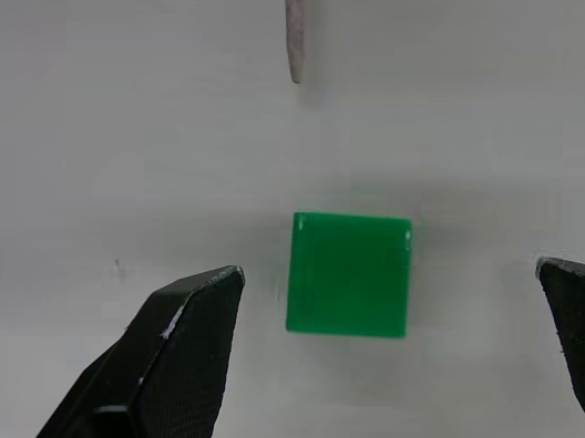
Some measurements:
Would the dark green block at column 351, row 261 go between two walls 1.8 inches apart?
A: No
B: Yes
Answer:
B
